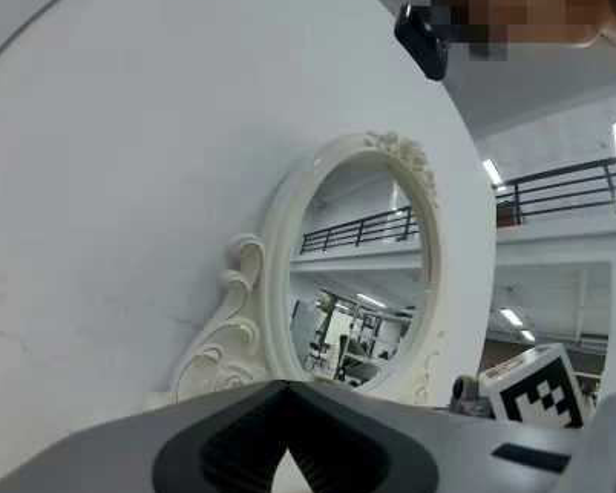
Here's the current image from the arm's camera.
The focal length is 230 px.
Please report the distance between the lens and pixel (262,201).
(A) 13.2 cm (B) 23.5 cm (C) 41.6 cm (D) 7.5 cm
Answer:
C
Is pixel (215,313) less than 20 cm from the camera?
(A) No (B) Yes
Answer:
A
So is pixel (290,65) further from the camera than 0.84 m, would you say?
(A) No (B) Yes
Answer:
A
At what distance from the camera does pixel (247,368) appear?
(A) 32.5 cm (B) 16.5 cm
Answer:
A
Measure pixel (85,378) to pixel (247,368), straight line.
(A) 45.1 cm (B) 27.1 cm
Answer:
B
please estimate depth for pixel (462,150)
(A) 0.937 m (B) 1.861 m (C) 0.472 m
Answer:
A
